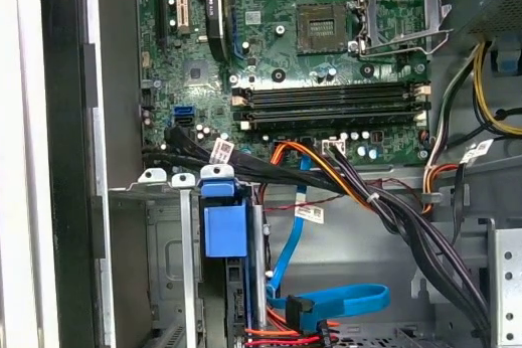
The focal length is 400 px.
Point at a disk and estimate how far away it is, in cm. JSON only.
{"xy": [231, 279], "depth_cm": 21.5}
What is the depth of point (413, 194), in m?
0.342
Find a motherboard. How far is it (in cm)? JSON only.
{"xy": [311, 47], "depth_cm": 33.9}
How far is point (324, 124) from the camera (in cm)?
32.7
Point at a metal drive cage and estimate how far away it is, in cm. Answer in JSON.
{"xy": [188, 289], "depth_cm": 21.3}
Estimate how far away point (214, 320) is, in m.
0.215
